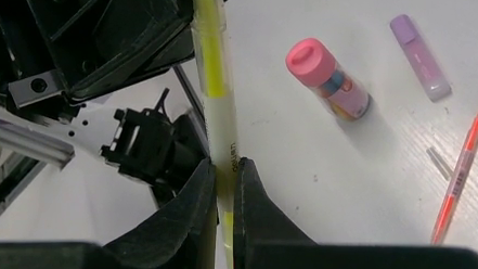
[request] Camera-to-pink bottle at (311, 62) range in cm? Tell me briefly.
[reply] The pink bottle at (311, 62) sits about 41.3 centimetres away.
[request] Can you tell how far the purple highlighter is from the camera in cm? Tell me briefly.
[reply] It's about 45.5 centimetres away.
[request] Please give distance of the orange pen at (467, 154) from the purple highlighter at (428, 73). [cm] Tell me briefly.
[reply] Close to 9.9 centimetres.
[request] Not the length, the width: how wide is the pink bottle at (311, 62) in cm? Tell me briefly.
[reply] Best guess: 3.6 centimetres.
